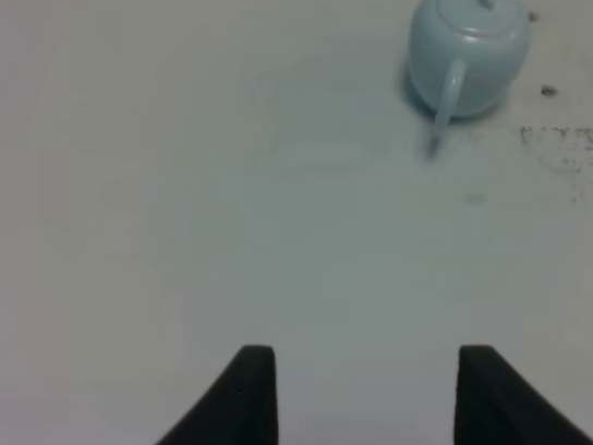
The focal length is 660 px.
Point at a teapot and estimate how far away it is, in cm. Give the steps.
Location: (469, 44)
Edge pixels: (406, 62), (530, 27)
Span in pixels = √((530 − 406)² + (62 − 27)²) = 129 px
Real span ≈ 7.0 cm
Depth = focal length × real span ÷ span in pixels = 660 × 7.0 ÷ 129 = 35.8 cm
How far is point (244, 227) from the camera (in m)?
0.363
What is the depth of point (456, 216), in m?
0.369
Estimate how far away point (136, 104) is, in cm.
40.7
